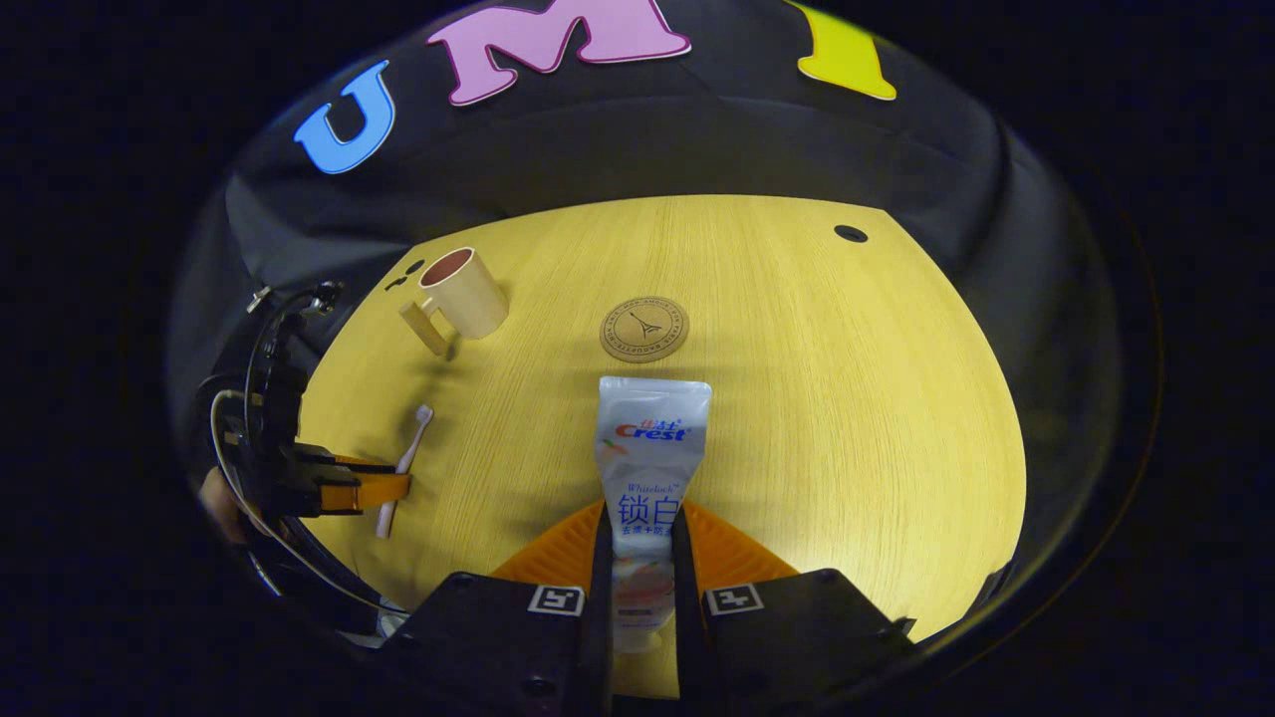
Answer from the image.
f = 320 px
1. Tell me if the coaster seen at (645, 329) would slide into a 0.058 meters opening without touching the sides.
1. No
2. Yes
1
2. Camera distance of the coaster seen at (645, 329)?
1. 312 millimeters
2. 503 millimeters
1
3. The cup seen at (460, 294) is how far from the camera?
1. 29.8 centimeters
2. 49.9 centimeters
1
